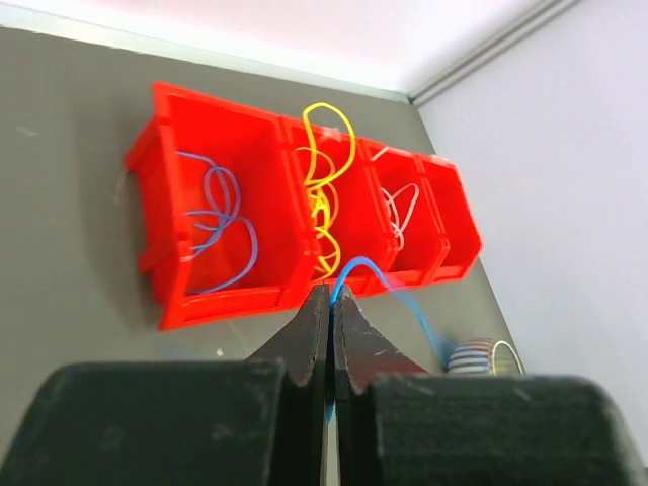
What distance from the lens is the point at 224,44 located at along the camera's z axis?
47.5 cm

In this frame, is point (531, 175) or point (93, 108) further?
point (531, 175)

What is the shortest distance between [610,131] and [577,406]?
78.0cm

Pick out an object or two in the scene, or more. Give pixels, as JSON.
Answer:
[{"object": "blue cable", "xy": [383, 275]}]

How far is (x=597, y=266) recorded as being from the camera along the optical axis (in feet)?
2.239

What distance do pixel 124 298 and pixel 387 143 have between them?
1.626ft

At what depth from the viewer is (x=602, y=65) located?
0.635 m

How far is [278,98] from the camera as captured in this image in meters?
0.515

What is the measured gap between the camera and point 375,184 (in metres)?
0.452

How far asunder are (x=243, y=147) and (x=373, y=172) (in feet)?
0.493

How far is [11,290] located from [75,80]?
0.187 meters

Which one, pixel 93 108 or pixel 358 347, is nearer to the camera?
pixel 358 347

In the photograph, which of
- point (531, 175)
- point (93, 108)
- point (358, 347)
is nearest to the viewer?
point (358, 347)

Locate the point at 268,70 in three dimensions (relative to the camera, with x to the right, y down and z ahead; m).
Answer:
(-0.080, -0.231, 0.526)

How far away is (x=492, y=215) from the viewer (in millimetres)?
780

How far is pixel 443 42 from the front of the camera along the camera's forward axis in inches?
26.62

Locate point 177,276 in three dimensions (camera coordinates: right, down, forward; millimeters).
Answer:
(-103, 23, 268)

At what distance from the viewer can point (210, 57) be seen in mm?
459
